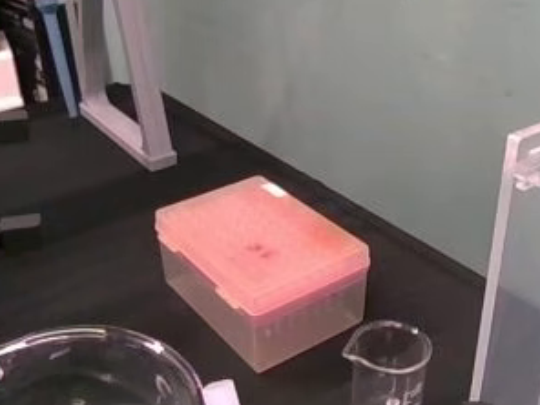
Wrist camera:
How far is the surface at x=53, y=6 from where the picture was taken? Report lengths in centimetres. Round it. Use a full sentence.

The range from the camera to the surface at x=53, y=6 is 55 cm.

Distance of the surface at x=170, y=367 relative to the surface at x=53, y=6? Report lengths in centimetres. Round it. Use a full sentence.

As the crow flies, the surface at x=53, y=6 to the surface at x=170, y=367 is 38 cm.

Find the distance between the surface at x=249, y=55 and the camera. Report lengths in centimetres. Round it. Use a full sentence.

The surface at x=249, y=55 appears at a camera distance of 115 cm.

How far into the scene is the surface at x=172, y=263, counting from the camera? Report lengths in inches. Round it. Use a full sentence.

The camera is separated from the surface at x=172, y=263 by 18 in.

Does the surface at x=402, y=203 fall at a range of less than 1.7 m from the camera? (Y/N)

Y

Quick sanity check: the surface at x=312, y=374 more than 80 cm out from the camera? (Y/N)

N

